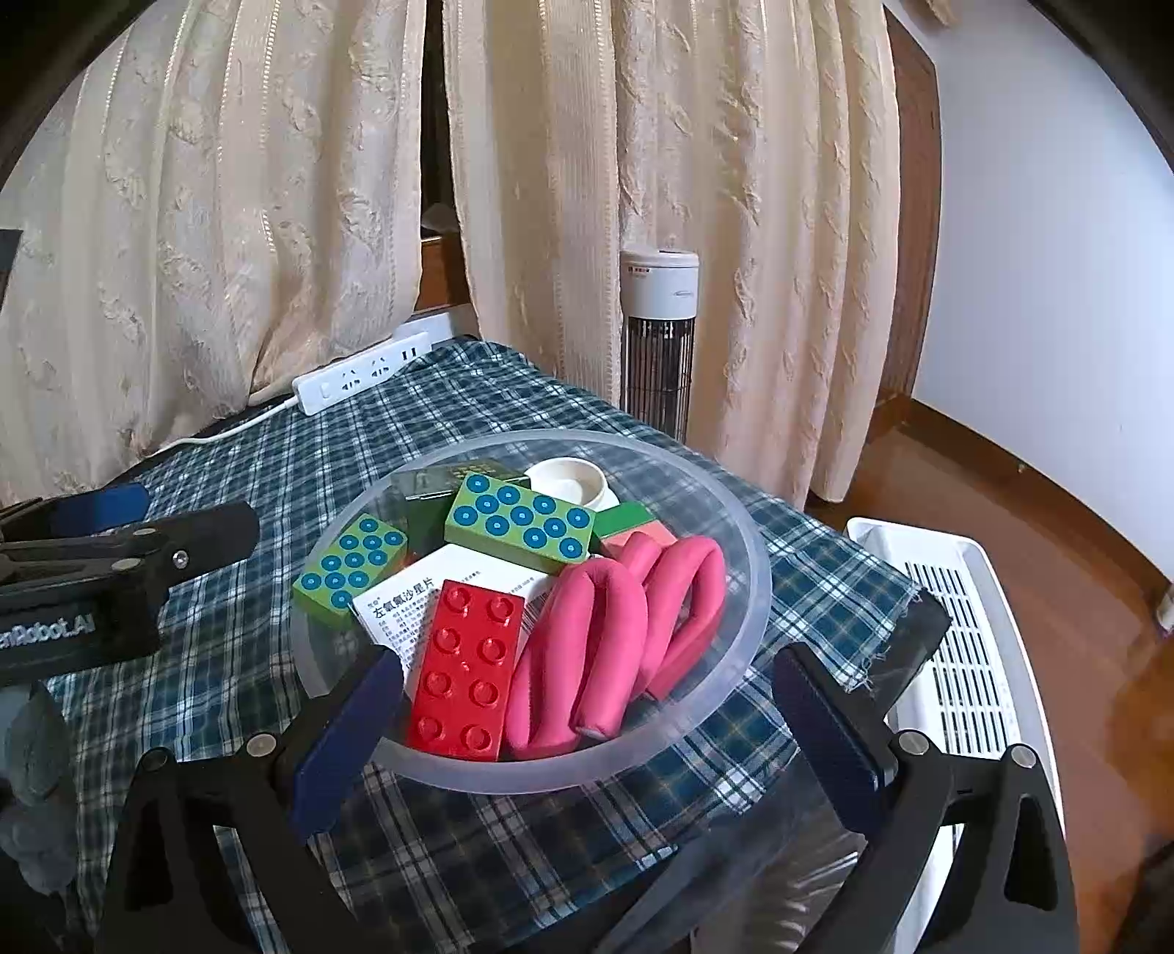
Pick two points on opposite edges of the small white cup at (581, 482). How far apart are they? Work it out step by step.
Physical size: about 5.3 cm
Endpoints: (530, 465), (614, 494)
Size in pixels = sqrt((614 - 530)^2 + (494 - 465)^2) = 89 px
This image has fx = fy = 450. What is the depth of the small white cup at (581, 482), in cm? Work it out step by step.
Depth = focal length * physical size / size in pixels = 450 * 5.3 / 89 = 26.8 cm
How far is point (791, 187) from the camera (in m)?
0.699
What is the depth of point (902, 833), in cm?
4.2
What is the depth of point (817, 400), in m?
1.068
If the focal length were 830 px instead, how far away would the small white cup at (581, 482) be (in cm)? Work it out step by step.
Depth = focal length * physical size / size in pixels = 830 * 5.3 / 89 = 49.4 cm
